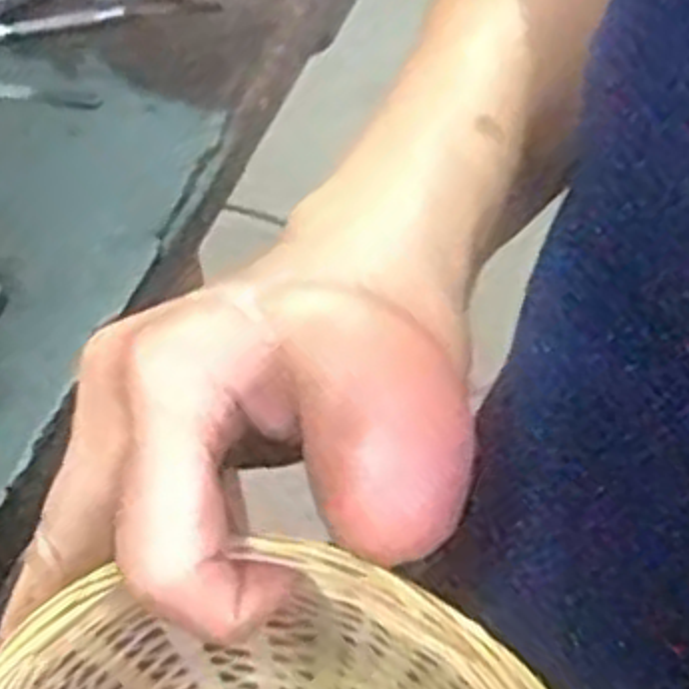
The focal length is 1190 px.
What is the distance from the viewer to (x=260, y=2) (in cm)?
67.7

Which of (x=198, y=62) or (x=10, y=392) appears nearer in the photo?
(x=10, y=392)

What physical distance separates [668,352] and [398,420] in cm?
9.6

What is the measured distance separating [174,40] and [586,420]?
42.3 cm

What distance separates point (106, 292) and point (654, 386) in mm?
268

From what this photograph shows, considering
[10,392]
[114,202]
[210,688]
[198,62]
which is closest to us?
[210,688]

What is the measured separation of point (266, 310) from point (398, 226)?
0.160ft

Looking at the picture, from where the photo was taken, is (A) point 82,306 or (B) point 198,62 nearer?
(A) point 82,306

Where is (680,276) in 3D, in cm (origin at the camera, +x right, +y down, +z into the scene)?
(7.7, -1.4, 30.2)

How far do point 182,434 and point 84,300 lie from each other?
28.4 centimetres

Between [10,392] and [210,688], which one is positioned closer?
[210,688]

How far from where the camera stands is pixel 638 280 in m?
0.30

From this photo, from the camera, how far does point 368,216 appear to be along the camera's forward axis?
286 mm

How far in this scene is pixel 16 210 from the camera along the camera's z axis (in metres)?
0.54

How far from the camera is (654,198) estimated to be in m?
0.30

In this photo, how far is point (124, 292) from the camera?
0.50 metres

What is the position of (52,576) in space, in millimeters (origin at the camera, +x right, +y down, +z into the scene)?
(-61, 48, 244)

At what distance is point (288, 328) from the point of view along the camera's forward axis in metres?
0.24

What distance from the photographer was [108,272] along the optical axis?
0.51 meters

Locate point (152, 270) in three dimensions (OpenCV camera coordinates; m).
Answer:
(-0.082, -0.032, 0.515)

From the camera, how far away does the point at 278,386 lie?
235 mm

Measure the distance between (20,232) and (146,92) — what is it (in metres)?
0.13

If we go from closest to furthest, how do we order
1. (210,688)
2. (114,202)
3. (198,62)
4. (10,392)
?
1. (210,688)
2. (10,392)
3. (114,202)
4. (198,62)
